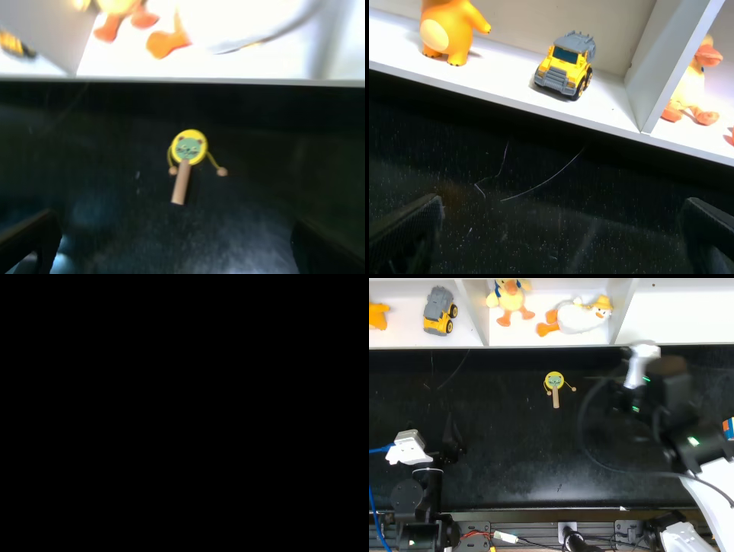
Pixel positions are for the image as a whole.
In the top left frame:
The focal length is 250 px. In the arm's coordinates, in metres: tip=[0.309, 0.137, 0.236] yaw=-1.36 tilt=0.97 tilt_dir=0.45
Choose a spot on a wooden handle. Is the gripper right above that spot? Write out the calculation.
Wooden handle: pixel (180, 188)
Spot straight below the gripper: (256, 221)
Error right in the image ≈ -0.096 m
Error up in the image ≈ 0.041 m
Image right, in the arm's axes = (cos(yaw), sin(yaw)) = (cos(-1.36), sin(-1.36)) = (0.209, -0.978)
Image up, in the arm's axes = (-sin(yaw), cos(yaw)) = (0.978, 0.209)
Move = error right · image right + error up · image up = -0.096 · (0.209, -0.978) + 0.041 · (0.978, 0.209) = (0.020, 0.102) m
Target = tip + move = (0.309, 0.137) + (0.020, 0.102) = (0.329, 0.239) m
Distance to move = √(0.020² + 0.102²) = 0.104 m
Lined up (within 0.02 m)? 0.104 ≥ 0.02, so no
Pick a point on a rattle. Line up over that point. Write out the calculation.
Rattle: pixel (186, 164)
Spot straight below the gripper: (256, 221)
Error right in the image ≈ -0.087 m
Error up in the image ≈ 0.074 m
Image right, in the arm's axes = (cos(yaw), sin(yaw)) = (cos(-1.36), sin(-1.36)) = (0.209, -0.978)
Image up, in the arm's axes = (-sin(yaw), cos(yaw)) = (0.978, 0.209)
Move = error right · image right + error up · image up = -0.087 · (0.209, -0.978) + 0.074 · (0.978, 0.209) = (0.054, 0.101) m
Target = tip + move = (0.309, 0.137) + (0.054, 0.101) = (0.363, 0.238) m
Distance to move = √(0.054² + 0.101²) = 0.115 m
Lined up to begin with (within 0.02 m)? 0.115 ≥ 0.02, so no
